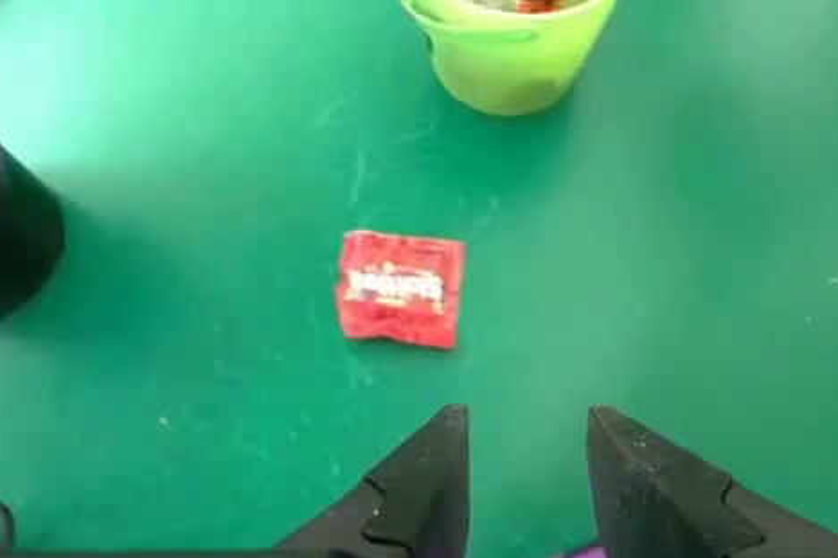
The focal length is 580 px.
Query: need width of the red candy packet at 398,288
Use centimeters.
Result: Approx. 7.6 cm
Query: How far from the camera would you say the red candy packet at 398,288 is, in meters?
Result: Approx. 0.375 m
